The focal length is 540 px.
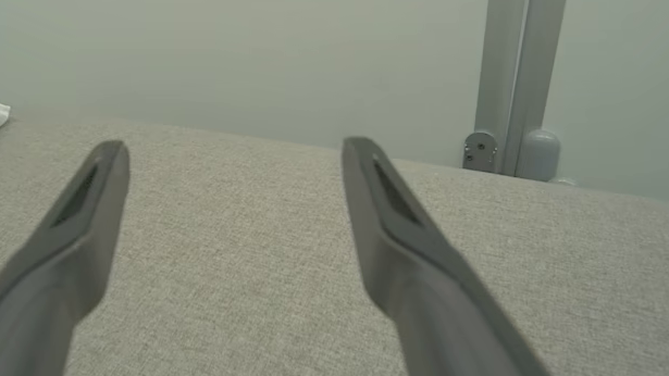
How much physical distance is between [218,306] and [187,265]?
0.035 m

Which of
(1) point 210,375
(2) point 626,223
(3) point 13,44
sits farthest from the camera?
(3) point 13,44

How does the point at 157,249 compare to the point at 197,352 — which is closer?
the point at 197,352

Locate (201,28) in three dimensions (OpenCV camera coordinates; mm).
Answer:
(-162, -198, 638)

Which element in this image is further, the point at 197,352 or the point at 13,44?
the point at 13,44

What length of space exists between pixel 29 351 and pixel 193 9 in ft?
2.052

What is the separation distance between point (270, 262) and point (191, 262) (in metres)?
0.042

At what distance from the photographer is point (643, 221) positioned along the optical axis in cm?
33.2

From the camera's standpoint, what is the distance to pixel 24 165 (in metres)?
0.368

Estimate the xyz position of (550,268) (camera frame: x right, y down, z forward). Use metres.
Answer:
(0.102, 0.038, 0.295)

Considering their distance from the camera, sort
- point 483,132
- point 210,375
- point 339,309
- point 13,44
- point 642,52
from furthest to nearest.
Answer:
1. point 13,44
2. point 483,132
3. point 642,52
4. point 339,309
5. point 210,375

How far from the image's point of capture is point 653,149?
0.562m

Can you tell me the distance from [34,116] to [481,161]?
45.6 cm

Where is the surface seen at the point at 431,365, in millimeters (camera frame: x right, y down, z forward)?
(12, 22, 76)

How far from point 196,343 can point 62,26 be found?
637 millimetres

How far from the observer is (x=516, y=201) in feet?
1.123

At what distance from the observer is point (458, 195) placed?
34.8 centimetres

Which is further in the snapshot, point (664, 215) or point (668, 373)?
point (664, 215)

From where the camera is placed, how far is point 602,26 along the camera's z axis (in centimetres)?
52.2

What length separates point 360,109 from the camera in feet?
2.061

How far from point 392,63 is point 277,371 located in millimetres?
420

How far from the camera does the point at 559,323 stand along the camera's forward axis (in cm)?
26.7

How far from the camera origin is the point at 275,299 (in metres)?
0.269
